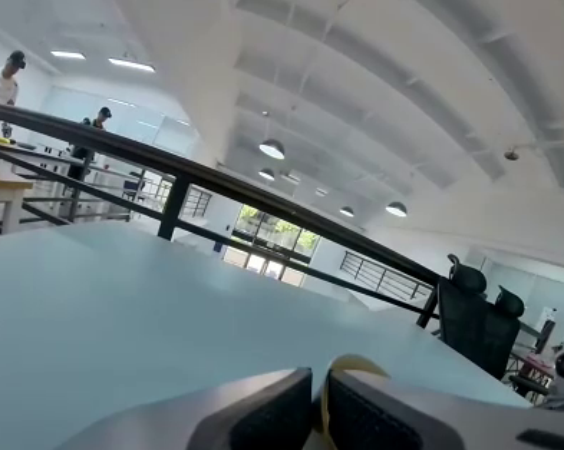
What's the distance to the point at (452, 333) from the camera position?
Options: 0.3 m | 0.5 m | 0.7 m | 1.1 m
0.7 m
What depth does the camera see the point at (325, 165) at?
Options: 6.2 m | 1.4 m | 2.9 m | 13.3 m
6.2 m
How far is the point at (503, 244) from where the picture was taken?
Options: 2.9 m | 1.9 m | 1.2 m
2.9 m
